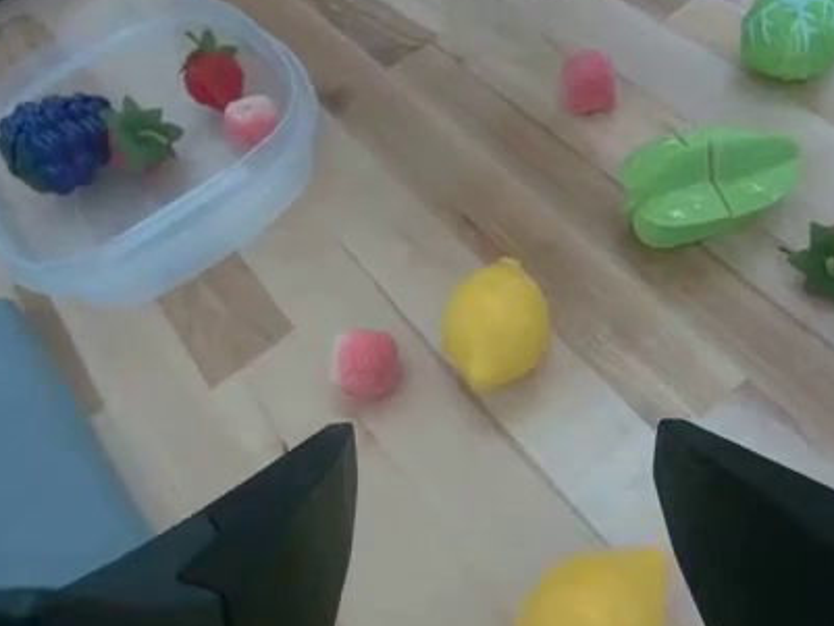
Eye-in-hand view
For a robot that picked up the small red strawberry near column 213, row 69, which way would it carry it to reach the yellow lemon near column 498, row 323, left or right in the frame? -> right
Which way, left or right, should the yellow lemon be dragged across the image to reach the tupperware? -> left
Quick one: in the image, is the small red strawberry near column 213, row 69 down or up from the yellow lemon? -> up
